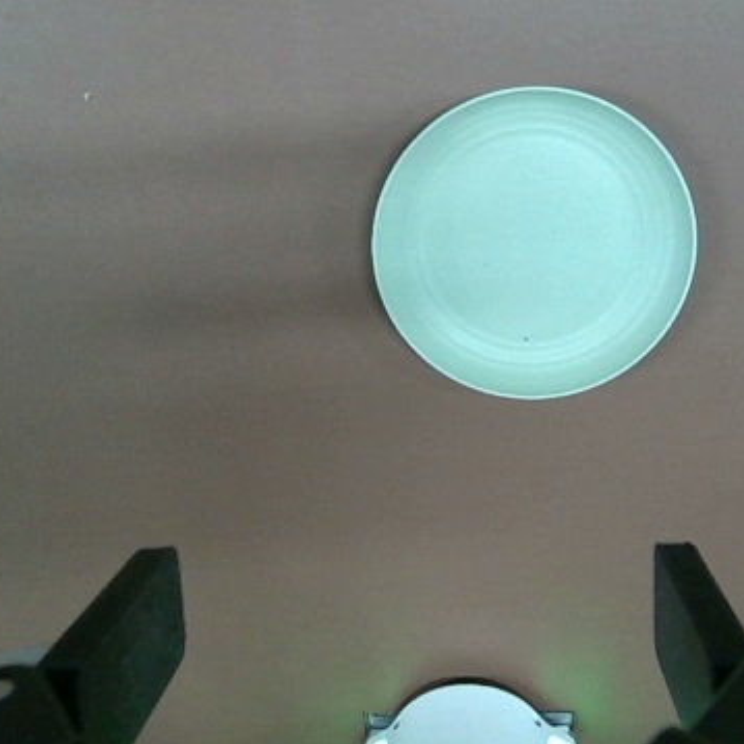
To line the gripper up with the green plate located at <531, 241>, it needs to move 2.3 inches to the right.
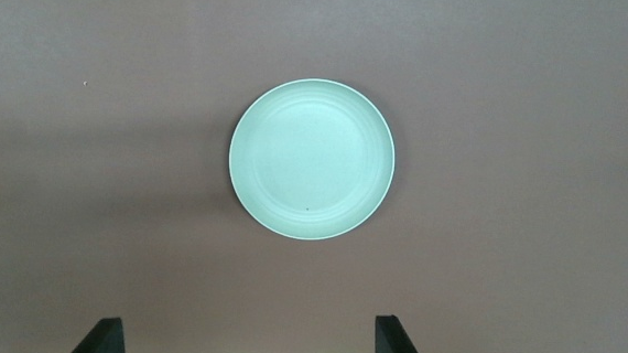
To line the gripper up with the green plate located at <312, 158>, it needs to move 2.5 inches to the right.
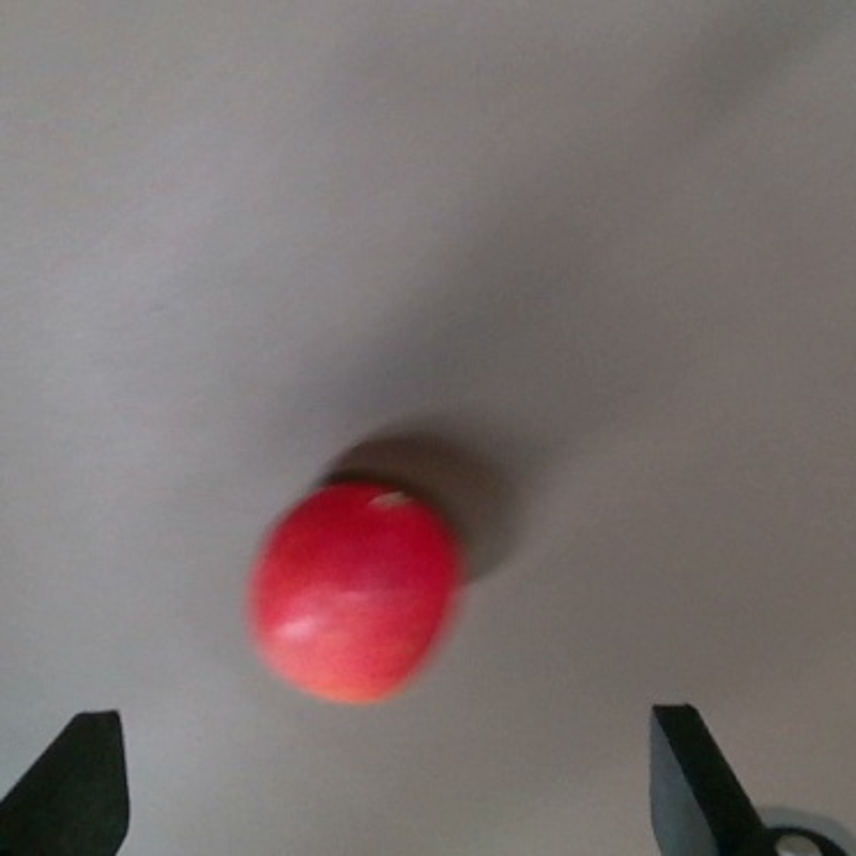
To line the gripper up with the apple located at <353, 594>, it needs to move 0.7 inches to the left.
